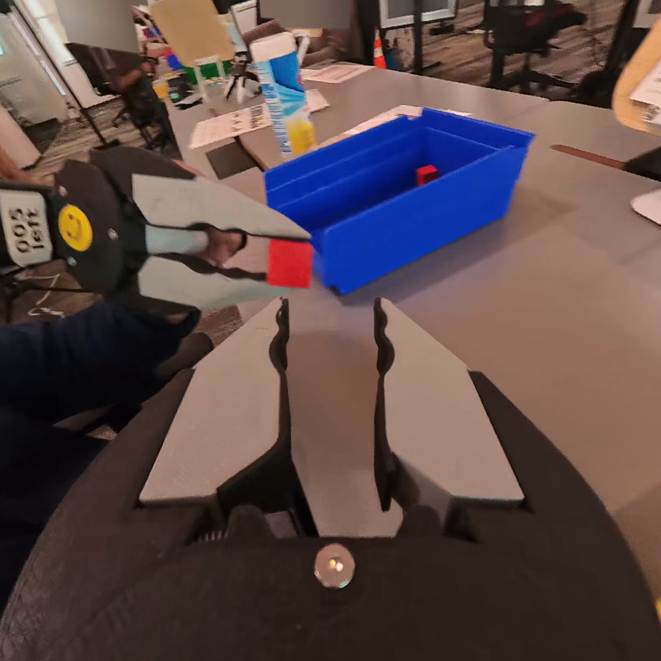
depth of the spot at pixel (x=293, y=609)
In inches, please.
1.8
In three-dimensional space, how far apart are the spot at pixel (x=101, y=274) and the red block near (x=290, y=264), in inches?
5.0
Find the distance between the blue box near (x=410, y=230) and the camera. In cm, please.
40.4
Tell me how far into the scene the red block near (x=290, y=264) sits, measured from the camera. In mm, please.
160
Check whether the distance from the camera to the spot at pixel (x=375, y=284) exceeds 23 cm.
yes
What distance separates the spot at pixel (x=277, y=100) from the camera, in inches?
26.8
